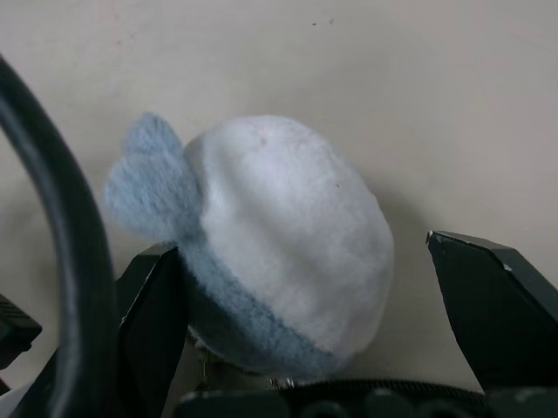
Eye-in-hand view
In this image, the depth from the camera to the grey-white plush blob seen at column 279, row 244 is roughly 74 millimeters.
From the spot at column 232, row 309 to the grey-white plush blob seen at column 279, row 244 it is 18 millimeters.
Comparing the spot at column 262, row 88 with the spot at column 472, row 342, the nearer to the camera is the spot at column 472, row 342.
